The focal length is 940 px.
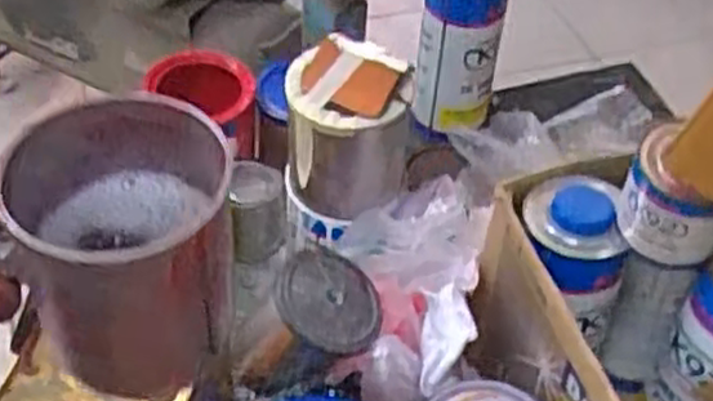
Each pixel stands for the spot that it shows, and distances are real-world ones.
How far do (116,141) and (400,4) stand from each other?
953 mm

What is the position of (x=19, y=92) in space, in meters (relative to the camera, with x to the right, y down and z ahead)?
(-0.831, -0.267, 2.315)

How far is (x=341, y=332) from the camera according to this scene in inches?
26.45

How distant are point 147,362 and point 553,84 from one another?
90.5cm

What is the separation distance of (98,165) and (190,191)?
3.6cm

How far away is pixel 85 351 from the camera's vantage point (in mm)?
334

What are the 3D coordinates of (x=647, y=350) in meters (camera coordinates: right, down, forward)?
(0.240, 0.123, 0.778)

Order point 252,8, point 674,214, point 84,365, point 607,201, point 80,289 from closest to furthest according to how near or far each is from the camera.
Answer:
point 80,289 < point 84,365 < point 674,214 < point 607,201 < point 252,8

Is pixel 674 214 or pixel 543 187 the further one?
pixel 543 187

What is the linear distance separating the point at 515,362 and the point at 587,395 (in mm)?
118

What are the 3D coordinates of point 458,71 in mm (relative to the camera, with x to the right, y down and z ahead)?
(106, -134, 985)

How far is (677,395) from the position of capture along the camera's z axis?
0.715 meters

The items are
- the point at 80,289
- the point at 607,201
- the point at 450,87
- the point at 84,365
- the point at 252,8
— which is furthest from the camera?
the point at 252,8

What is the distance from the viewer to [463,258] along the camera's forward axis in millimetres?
750

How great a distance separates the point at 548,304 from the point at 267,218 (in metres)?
0.329

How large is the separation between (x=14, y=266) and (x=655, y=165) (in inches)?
15.81

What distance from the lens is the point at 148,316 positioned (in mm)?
311

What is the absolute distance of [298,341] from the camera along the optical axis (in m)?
0.682

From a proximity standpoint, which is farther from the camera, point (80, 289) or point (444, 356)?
point (444, 356)

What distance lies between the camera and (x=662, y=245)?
2.113 ft

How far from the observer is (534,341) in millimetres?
692

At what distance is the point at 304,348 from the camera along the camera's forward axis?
0.683 m
